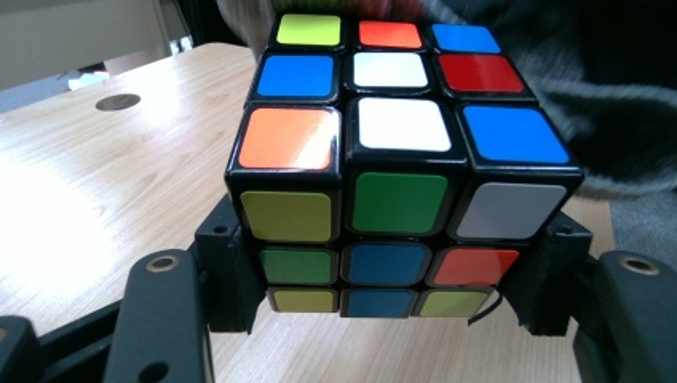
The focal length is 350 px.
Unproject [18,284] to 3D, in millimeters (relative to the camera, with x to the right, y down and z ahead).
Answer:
(-195, 57, 210)

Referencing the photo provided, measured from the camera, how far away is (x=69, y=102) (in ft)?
1.35

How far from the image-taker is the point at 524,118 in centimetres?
7.1

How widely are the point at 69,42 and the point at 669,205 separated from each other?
2.36m

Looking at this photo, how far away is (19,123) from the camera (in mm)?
369

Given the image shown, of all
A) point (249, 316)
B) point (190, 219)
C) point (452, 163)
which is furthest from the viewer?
point (190, 219)

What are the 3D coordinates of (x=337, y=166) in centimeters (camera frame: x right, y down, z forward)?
(0.0, -0.5, 6.5)

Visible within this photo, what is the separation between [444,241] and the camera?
0.08 meters

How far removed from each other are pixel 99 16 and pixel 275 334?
1766mm

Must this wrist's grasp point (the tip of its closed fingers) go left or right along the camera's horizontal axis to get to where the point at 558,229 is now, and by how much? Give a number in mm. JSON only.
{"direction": "right", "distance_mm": 38}

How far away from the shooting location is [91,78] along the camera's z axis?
1.84m

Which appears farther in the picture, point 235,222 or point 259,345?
point 259,345

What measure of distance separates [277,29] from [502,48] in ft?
0.19

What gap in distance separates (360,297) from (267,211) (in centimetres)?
4.2

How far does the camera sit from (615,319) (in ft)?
0.19

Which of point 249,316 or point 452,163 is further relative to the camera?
point 249,316

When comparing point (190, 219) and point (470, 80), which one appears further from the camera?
point (190, 219)

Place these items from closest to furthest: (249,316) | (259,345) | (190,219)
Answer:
(249,316)
(259,345)
(190,219)

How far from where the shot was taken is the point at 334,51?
8.6 centimetres

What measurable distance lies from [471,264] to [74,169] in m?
0.35

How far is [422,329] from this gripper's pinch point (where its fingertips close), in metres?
0.11

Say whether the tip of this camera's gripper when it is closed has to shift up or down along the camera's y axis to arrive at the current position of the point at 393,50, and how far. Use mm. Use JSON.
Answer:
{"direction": "up", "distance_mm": 42}

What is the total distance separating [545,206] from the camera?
0.07 m

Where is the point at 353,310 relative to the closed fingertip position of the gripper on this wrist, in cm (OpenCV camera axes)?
(-0.5, 2.7, -1.3)

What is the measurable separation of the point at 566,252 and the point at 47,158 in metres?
0.40

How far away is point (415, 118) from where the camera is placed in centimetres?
7.0

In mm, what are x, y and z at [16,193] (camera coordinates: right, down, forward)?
(-259, 2, 278)
